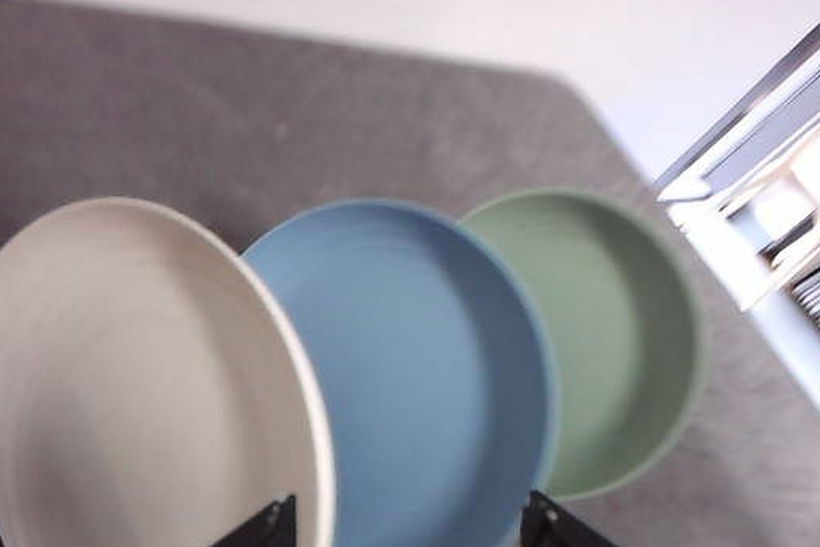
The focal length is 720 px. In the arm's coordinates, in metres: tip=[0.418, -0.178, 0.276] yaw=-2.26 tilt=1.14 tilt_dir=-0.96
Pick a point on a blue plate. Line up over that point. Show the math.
Blue plate: at (422, 335)
Spot straight below the gripper: below the picture
Error right in the picture: about 0.078 m
Error up in the picture: about 0.186 m
Picture right, in the arm's axes = (cos(yaw), sin(yaw)) = (cos(-2.26), sin(-2.26)) = (-0.636, -0.772)
Picture up, in the arm's axes = (-sin(yaw), cos(yaw)) = (0.772, -0.636)
Move = error right * picture right + error up * picture up = 0.078 * (-0.636, -0.772) + 0.186 * (0.772, -0.636) = (0.094, -0.179) m
Goal = tip + move = (0.418, -0.178) + (0.094, -0.179) = (0.512, -0.357) m
Distance to move = sqrt(0.094^2 + (-0.179)^2) = 0.202 m
Lined up before moving (within 0.02 m)? 0.202 >= 0.02, so no
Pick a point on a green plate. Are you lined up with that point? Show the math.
Green plate: at (609, 285)
Spot straight below the gripper: below the picture
Error right in the picture: about 0.205 m
Error up in the picture: about 0.274 m
Picture right, in the arm's axes = (cos(yaw), sin(yaw)) = (cos(-2.26), sin(-2.26)) = (-0.636, -0.772)
Picture up, in the arm's axes = (-sin(yaw), cos(yaw)) = (0.772, -0.636)
Move = error right * picture right + error up * picture up = 0.205 * (-0.636, -0.772) + 0.274 * (0.772, -0.636) = (0.081, -0.333) m
Goal = tip + move = (0.418, -0.178) + (0.081, -0.333) = (0.499, -0.511) m
Distance to move = sqrt(0.081^2 + (-0.333)^2) = 0.343 m
Lined up (within 0.02 m)? 0.343 >= 0.02, so no
